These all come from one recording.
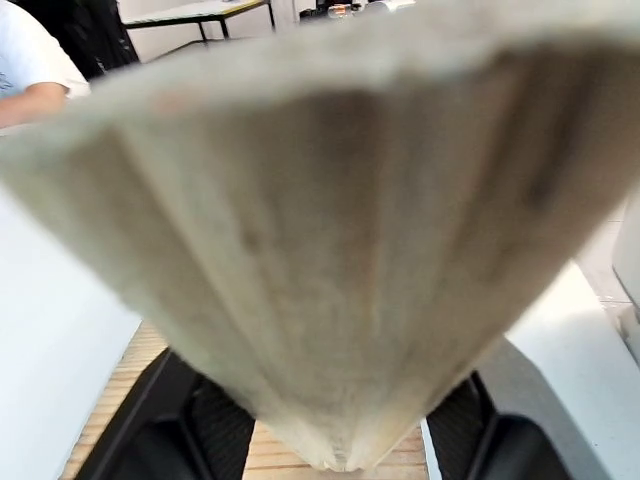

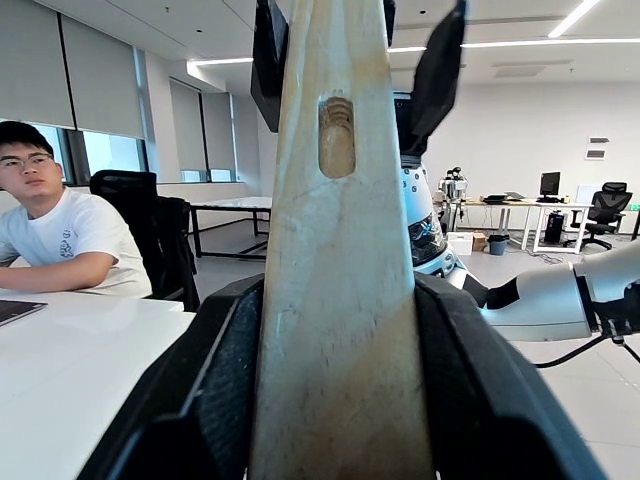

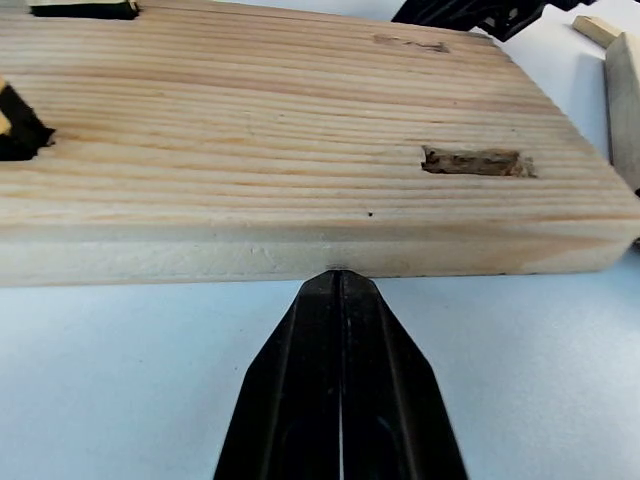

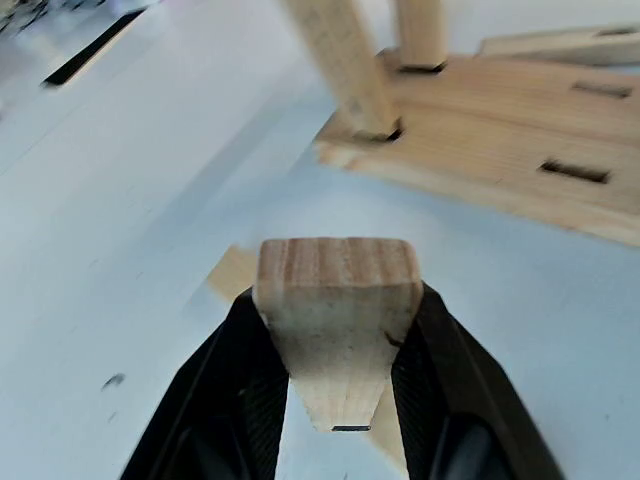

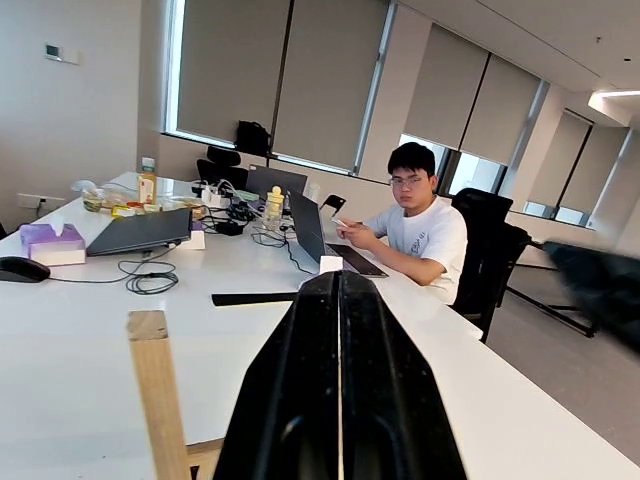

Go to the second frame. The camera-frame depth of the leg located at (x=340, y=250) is 0.079 metres.
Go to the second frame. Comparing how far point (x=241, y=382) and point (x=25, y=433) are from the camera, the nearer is point (x=241, y=382).
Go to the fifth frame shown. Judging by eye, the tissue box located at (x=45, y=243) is 0.626 metres from the camera.
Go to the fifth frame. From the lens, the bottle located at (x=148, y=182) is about 1.125 metres away.
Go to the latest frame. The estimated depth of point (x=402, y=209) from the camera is 1.401 metres.
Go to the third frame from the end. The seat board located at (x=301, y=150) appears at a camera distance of 0.095 metres.
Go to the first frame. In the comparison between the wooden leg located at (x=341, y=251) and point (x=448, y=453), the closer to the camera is the wooden leg located at (x=341, y=251).
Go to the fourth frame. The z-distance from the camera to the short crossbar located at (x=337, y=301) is 0.062 metres.
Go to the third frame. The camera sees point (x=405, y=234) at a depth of 0.088 metres.
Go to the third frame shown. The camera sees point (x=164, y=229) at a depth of 0.077 metres.
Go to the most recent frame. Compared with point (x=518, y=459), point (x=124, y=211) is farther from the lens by 0.545 metres.
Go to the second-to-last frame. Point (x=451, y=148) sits 0.215 metres from the camera.
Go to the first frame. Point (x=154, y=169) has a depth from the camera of 0.037 metres.
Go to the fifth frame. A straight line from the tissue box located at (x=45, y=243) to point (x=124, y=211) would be 0.397 metres long.
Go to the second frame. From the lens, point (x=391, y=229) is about 0.080 metres away.
